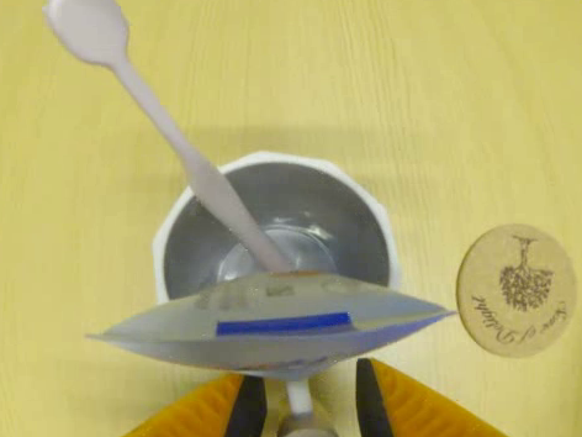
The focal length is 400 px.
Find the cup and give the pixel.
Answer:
[275, 225]

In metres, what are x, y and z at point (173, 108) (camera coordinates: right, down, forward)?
(-0.083, -0.087, 0.255)

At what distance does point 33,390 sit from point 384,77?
35.2 cm

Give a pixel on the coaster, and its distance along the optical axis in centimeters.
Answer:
(516,290), 21.3 centimeters

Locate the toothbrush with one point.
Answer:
(163, 120)

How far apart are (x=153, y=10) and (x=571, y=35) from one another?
431 millimetres

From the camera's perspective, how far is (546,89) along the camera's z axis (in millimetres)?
271

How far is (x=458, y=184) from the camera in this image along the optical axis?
24.1cm

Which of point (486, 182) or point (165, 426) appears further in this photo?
point (486, 182)

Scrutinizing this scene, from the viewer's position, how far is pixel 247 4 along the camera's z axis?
0.949 ft

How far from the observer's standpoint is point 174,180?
0.781 feet

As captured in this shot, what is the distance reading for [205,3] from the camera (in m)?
0.289

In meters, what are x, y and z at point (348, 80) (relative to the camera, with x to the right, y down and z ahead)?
(0.041, -0.113, 0.265)

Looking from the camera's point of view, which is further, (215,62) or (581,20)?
(581,20)

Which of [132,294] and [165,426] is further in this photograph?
[132,294]

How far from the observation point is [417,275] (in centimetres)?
22.3

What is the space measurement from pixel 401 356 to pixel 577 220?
0.572ft

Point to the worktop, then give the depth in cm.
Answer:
[4,243], 22.1 cm

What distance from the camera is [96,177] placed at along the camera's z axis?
0.778ft

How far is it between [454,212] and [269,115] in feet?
0.467

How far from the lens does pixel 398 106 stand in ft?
0.850

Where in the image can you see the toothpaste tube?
[275,325]
